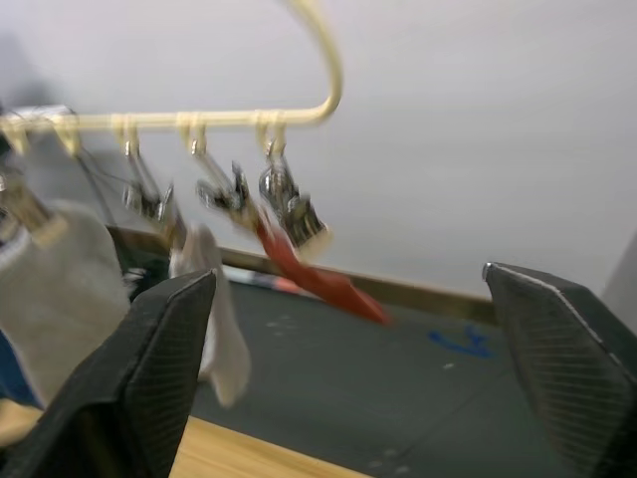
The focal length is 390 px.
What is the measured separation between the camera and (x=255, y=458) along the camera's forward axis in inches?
13.00

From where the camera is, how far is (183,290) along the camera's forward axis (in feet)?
0.271

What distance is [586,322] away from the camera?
6.7 centimetres

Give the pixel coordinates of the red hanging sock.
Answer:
[319,275]

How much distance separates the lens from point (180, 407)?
75 mm

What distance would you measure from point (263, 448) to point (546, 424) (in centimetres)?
31.2

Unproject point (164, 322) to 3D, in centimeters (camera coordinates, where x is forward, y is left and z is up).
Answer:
(7.1, 2.8, -1.6)

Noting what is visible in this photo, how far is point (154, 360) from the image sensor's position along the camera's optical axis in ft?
0.217

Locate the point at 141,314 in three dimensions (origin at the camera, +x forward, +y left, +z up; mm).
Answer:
(73, 34, -14)

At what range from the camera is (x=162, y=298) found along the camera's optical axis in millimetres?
77

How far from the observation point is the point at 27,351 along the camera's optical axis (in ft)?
0.861

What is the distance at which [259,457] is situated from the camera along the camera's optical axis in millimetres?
331
